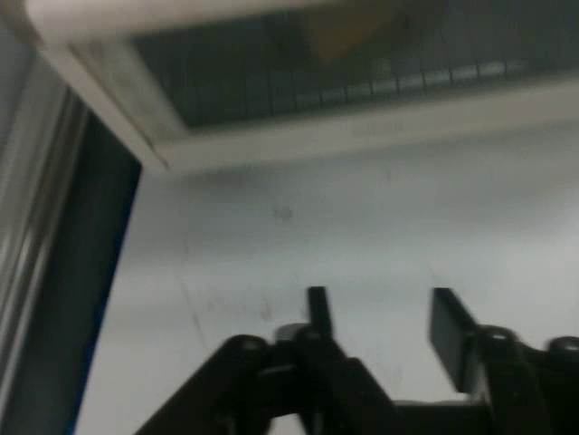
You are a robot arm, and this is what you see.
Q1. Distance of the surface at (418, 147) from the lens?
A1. Approx. 519 millimetres.

